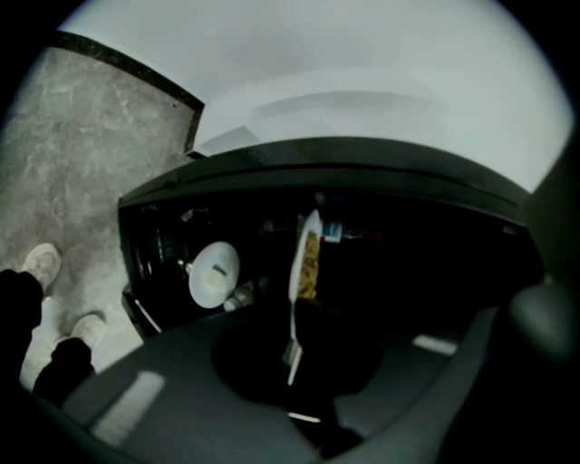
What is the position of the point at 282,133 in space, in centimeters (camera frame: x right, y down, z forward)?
(-3.2, -38.3, 46.3)

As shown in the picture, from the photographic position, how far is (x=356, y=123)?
36.8 centimetres

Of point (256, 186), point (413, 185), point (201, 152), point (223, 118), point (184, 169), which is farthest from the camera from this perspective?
point (201, 152)

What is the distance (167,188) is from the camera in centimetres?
12.6

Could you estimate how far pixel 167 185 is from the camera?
0.401 ft

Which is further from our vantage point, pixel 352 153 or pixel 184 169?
pixel 184 169

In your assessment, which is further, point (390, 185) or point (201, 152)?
point (201, 152)

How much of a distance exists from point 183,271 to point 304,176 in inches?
20.67

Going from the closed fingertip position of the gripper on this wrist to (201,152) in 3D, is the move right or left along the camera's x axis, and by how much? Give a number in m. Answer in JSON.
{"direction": "left", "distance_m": 0.448}

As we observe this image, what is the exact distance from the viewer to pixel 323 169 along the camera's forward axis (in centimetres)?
7.3

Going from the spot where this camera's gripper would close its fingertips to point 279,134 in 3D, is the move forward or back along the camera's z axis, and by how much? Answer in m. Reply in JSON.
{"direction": "forward", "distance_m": 0.357}

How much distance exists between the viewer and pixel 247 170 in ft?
0.292

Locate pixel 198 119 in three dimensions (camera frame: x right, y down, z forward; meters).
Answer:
(-0.476, -0.584, 0.502)

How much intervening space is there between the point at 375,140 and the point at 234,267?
1.195 ft

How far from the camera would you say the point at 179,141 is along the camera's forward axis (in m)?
0.502

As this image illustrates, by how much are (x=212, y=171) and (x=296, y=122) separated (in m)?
0.513

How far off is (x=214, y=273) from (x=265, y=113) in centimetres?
61.5

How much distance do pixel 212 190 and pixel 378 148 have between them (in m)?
0.120

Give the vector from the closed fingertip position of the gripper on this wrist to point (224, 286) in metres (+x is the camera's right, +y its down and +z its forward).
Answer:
(-0.158, 0.071, 0.170)

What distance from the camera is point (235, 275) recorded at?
1.107ft

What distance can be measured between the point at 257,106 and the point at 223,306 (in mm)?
699

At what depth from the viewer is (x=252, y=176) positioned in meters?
0.087

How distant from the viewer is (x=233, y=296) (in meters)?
0.311

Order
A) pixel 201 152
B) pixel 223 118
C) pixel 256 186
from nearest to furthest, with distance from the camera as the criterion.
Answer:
1. pixel 256 186
2. pixel 223 118
3. pixel 201 152

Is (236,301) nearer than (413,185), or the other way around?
(413,185)

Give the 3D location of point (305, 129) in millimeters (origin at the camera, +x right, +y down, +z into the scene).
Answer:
(56, -380, 431)

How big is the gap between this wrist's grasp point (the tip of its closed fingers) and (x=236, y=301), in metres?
0.264
